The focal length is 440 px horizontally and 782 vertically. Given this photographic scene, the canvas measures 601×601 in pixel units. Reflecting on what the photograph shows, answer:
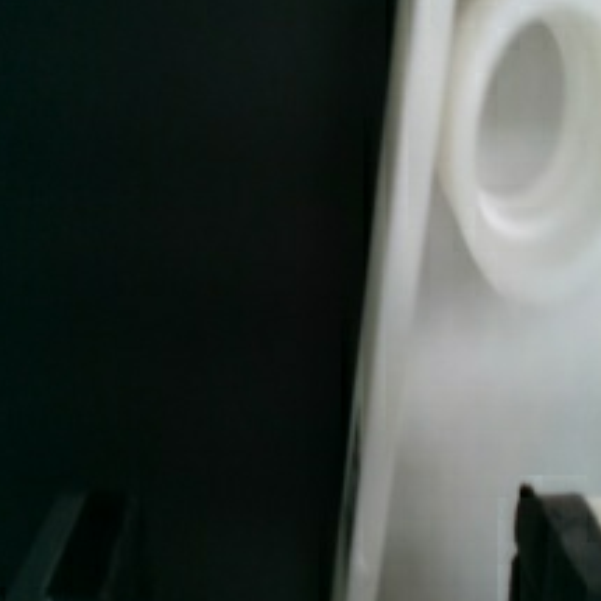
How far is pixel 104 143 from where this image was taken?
0.116 metres

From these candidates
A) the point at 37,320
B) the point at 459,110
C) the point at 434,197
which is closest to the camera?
the point at 459,110

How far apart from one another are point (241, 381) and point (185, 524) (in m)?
0.034

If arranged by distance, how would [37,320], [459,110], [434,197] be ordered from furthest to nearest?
[37,320]
[434,197]
[459,110]

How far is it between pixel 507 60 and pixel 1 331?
144 millimetres

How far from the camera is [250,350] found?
0.124 m

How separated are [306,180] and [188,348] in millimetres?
44

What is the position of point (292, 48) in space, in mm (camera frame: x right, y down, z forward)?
(-2, -34, 106)

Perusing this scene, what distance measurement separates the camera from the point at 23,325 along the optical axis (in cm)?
13.1

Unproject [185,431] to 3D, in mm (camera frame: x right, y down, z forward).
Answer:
(-34, 22, 132)

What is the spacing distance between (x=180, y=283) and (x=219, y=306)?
0.011m

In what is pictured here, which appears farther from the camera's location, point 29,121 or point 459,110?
point 29,121

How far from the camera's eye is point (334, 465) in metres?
0.128

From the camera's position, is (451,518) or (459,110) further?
(451,518)

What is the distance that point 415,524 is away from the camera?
0.412ft

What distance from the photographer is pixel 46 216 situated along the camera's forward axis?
0.403ft

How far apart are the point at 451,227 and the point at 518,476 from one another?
0.043m

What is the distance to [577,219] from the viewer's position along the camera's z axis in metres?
0.102

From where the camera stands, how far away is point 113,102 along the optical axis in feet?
0.374

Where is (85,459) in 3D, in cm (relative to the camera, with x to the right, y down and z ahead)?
(-6.7, 2.8, 13.8)

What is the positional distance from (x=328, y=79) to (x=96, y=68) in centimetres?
5.9

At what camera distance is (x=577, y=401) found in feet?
0.369
